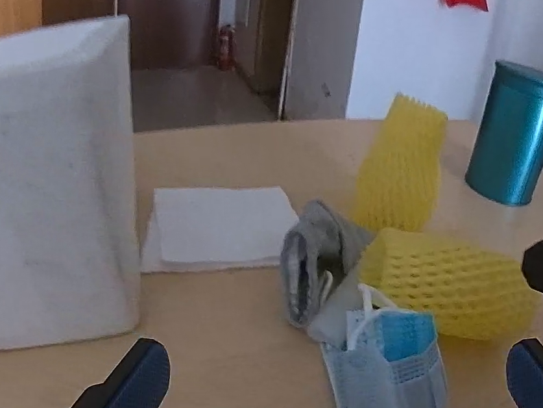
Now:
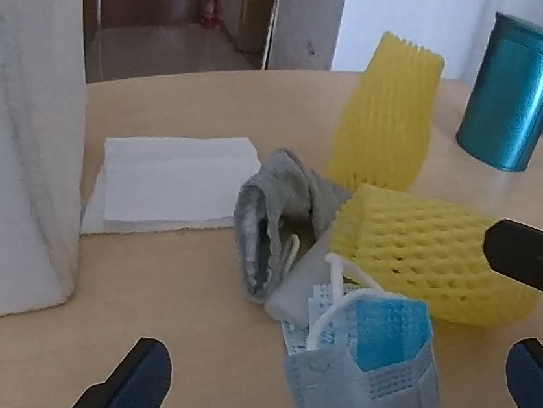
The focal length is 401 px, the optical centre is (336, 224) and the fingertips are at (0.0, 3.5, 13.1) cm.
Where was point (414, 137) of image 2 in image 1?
[425, 185]
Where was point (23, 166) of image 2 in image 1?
[107, 216]
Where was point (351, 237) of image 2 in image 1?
[375, 271]
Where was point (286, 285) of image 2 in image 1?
[323, 312]
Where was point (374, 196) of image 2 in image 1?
[393, 237]
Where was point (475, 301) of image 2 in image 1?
[478, 319]
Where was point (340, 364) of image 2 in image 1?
[372, 359]
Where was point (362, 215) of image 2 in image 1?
[384, 253]
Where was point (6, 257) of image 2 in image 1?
[86, 291]
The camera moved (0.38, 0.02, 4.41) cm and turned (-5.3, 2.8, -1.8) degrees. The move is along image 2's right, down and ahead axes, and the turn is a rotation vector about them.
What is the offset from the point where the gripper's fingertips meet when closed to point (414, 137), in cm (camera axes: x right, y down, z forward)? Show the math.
Match in image 1: (425, 185)
Lens distortion: too large to triangulate
Depth: about 25.0 cm
Right of the camera: about 5.0 cm
Down from the camera: about -5.6 cm
Offset = (right, down, depth) - fingertips = (5.0, -5.6, 25.0) - (0.0, 3.5, 13.1) = (5.0, -9.1, 11.9) cm
If I closed now, would that point be between the fingertips? no
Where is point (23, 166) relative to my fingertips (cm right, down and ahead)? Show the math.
Match in image 1: (107, 216)
Lens distortion: too large to triangulate
Depth: about 11.8 cm
Right of the camera: about -12.1 cm
Down from the camera: about -2.2 cm
Offset = (right, down, depth) - fingertips = (-12.1, -2.2, 11.8) - (0.0, 3.5, 13.1) = (-12.1, -5.7, -1.3) cm
If I closed now, would that point be between the fingertips? no
